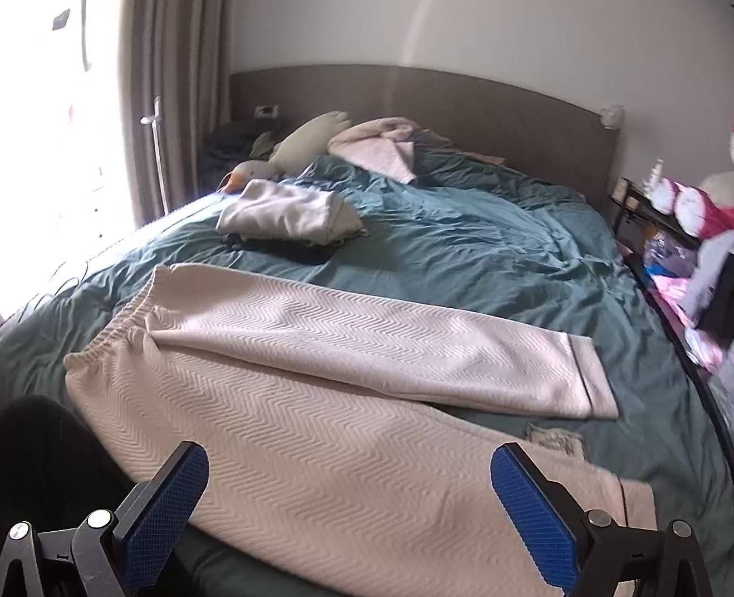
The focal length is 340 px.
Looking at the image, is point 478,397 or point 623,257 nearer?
point 478,397

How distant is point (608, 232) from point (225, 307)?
4.220 ft

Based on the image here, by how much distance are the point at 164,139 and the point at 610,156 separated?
2378 mm

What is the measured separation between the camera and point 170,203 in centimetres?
170.0

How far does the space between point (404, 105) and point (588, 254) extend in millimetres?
1285

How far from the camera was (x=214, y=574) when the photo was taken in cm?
22.6

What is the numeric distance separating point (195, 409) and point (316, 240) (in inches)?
17.94

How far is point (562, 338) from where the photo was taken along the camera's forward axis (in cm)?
55.7

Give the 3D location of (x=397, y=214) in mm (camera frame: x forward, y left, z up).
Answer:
(1070, -98, 265)

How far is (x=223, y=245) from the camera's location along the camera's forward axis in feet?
2.533

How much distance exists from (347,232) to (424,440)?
22.71 inches

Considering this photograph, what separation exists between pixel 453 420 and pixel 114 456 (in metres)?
0.406

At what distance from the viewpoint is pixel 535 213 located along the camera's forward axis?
1144 mm

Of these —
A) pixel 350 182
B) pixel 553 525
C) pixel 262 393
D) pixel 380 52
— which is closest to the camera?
pixel 553 525

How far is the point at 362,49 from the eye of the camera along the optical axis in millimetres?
1606

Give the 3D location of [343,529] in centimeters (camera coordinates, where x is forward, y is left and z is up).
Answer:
(26.5, 2.0, -21.0)

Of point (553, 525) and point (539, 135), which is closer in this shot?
point (553, 525)

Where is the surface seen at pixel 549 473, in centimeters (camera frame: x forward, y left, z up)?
(31.7, -21.3, -19.1)

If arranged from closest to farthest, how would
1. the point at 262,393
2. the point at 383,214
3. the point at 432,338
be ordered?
the point at 262,393 → the point at 432,338 → the point at 383,214

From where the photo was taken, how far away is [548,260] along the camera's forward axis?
86.8cm

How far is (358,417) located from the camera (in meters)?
0.389

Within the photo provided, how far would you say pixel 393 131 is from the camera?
1.368 m

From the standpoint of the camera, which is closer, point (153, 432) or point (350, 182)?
point (153, 432)
